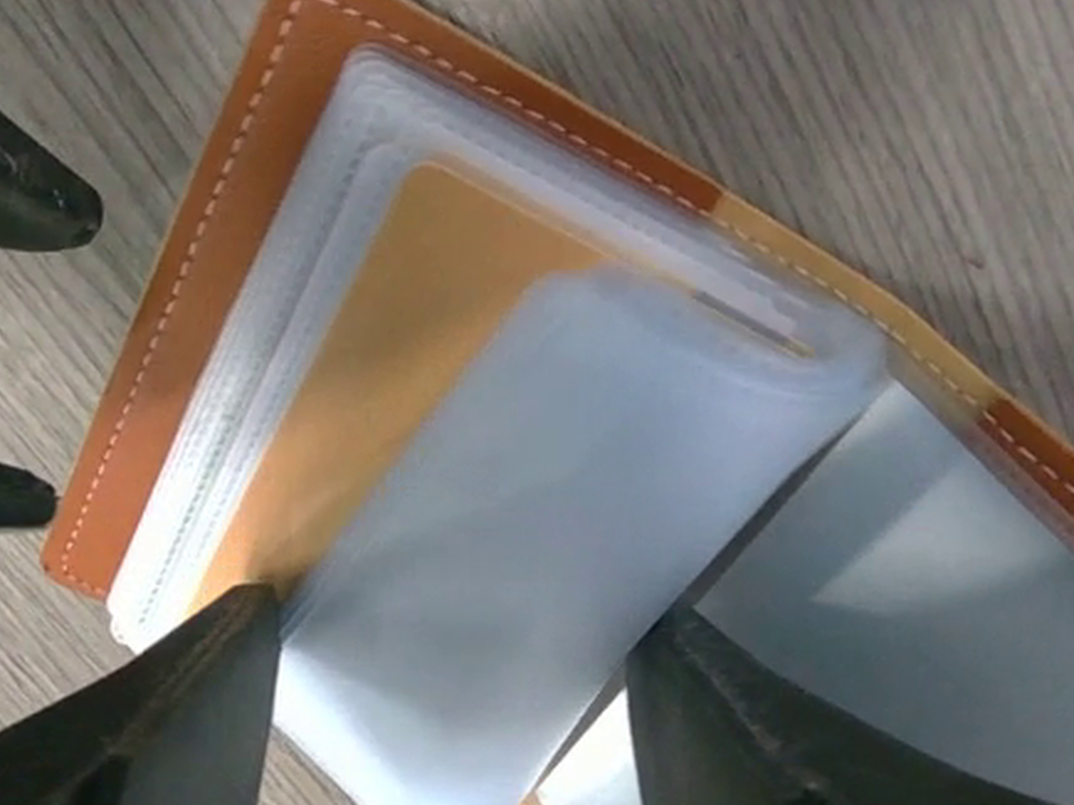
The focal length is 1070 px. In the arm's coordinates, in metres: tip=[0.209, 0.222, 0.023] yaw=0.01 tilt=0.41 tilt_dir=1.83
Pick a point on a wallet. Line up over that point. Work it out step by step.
Wallet: at (519, 406)
Going straight down, the gripper lands at: (444, 609)
Offset right in the picture ≈ 0.010 m
Offset up in the picture ≈ 0.038 m
Picture right, in the arm's axes = (cos(yaw), sin(yaw)) = (cos(0.01), sin(0.01)) = (1.000, 0.010)
Picture up, in the arm's axes = (-sin(yaw), cos(yaw)) = (-0.010, 1.000)
Move = offset right × picture right + offset up × picture up = 0.010 × (1.000, 0.010) + 0.038 × (-0.010, 1.000) = (0.010, 0.038) m
New position = tip + move = (0.209, 0.222) + (0.010, 0.038) = (0.219, 0.260) m
Distance to move = √(0.010² + 0.038²) = 0.039 m
Lined up already (within 0.02 m)? 0.039 ≥ 0.02, so no
